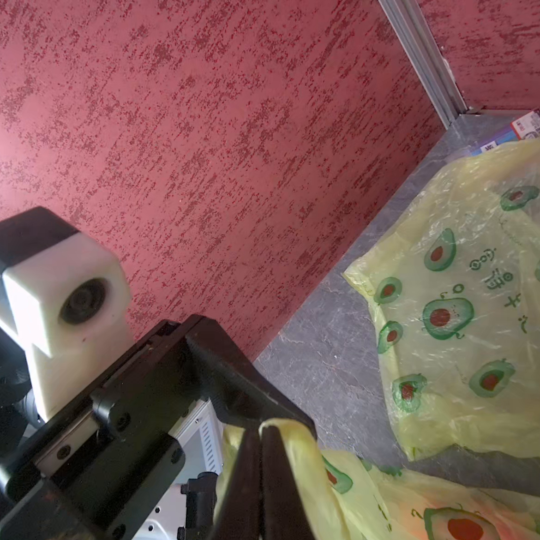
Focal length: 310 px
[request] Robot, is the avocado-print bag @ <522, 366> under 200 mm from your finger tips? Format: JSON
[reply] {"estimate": false}
